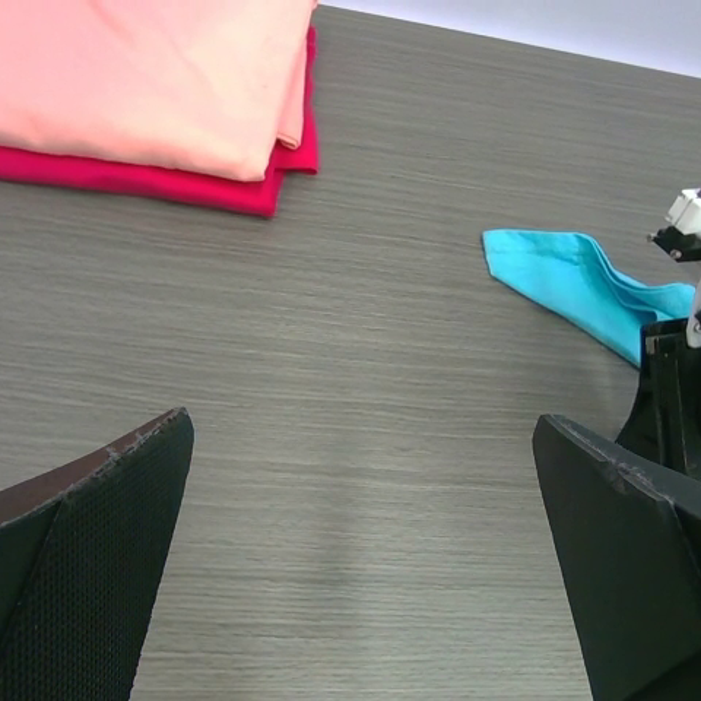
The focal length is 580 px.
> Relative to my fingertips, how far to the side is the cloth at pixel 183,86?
left: 13.9 cm
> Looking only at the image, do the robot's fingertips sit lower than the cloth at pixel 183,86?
yes
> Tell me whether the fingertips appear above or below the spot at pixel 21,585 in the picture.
above
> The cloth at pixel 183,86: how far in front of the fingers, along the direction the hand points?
33.7 cm
